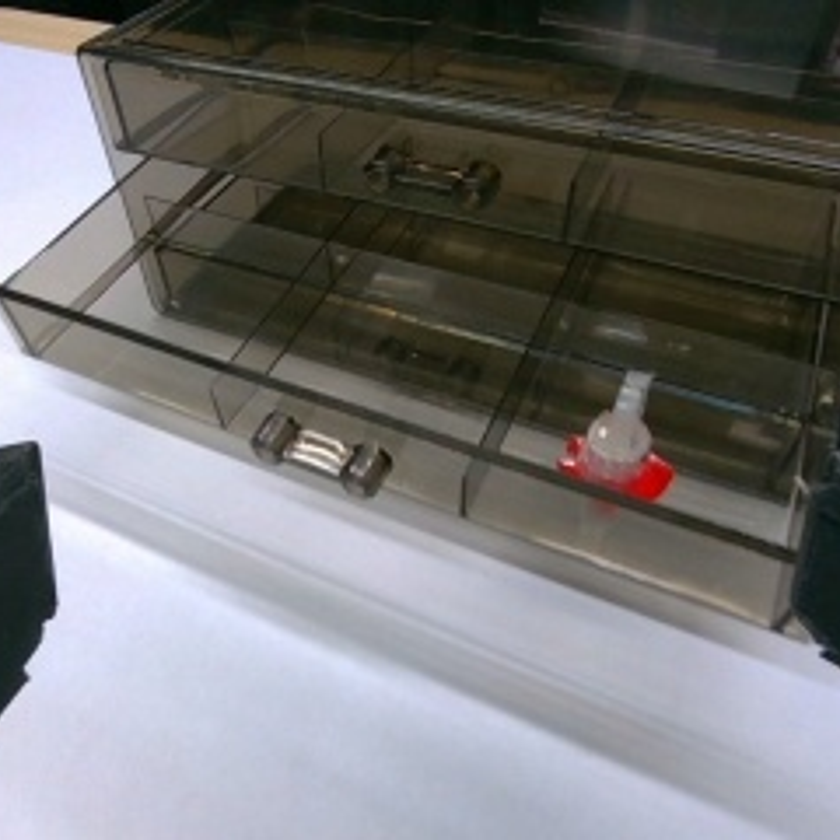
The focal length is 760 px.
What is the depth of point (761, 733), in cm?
18.1
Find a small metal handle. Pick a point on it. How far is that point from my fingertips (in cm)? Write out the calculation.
Where the fingertips would meet: at (412, 463), depth ≈ 11.2 cm
Small metal handle: at (285, 442), depth ≈ 18.9 cm
Forward = object depth − fingertip depth = 18.9 − 11.2 = 7.7 cm
Right of the fingertips ≈ -2.5 cm
Down from the fingertips ≈ -0.1 cm
Straight-line distance = √(forward² + right² + down²) = √(7.7² + (-2.5)² + (-0.1)²) = 8.1 cm
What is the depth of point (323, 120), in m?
0.208
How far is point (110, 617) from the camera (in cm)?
21.3
